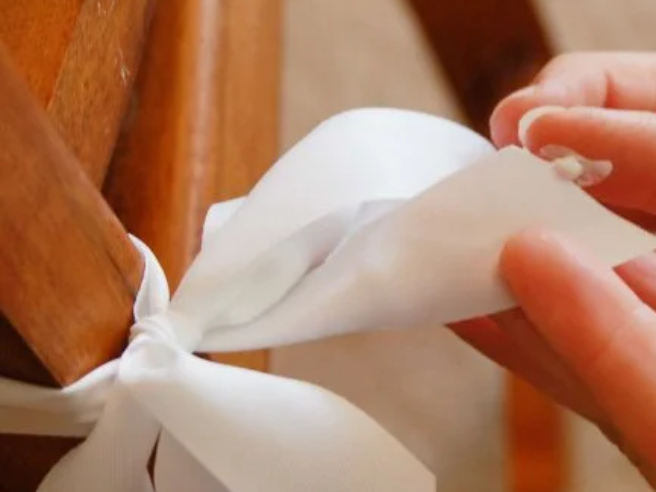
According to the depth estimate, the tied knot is 0.308 m from the camera.
